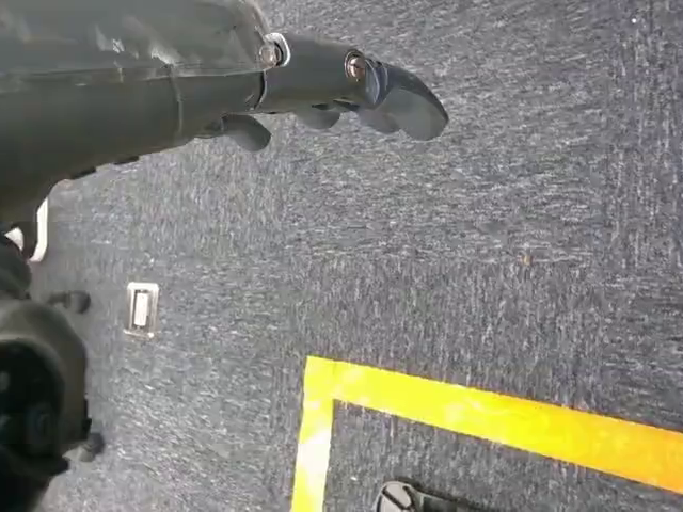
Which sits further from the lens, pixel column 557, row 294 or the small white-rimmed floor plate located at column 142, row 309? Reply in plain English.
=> The small white-rimmed floor plate located at column 142, row 309 is more distant.
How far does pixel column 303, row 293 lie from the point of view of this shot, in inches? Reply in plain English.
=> Estimated at 29.6 inches.
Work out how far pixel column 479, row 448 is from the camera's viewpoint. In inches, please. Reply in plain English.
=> The depth is 22.6 inches.
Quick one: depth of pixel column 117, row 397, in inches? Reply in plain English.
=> Pixel column 117, row 397 sits about 39.8 inches away.
